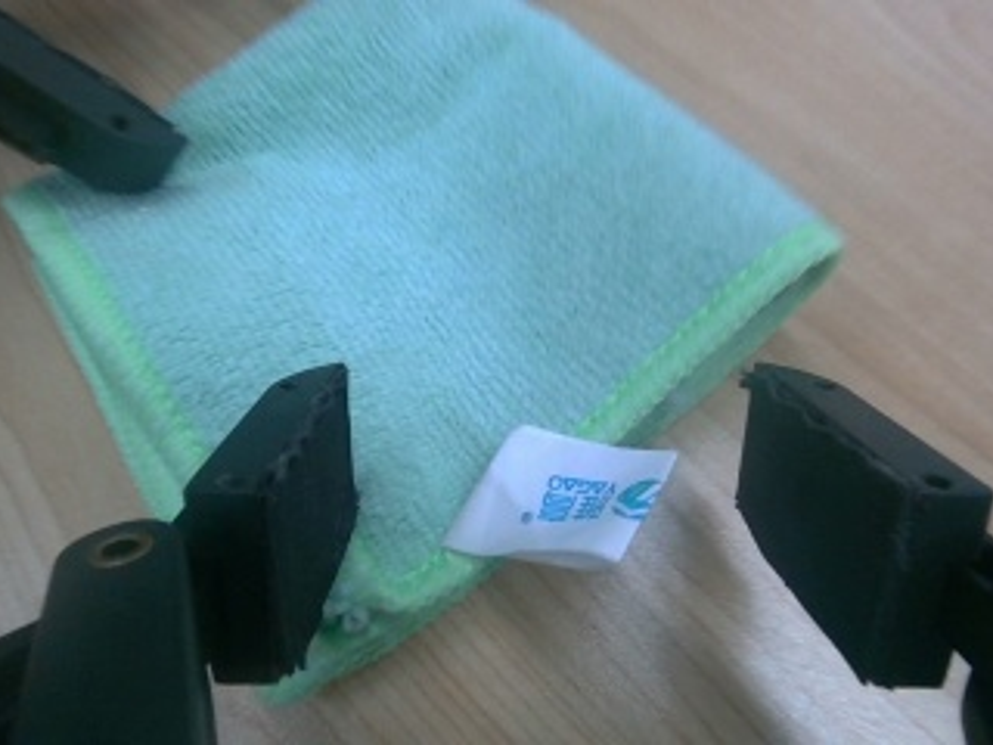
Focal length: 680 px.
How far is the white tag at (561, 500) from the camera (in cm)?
9.3
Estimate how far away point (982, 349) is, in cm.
13.4
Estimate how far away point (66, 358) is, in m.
0.153
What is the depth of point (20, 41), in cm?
11.7
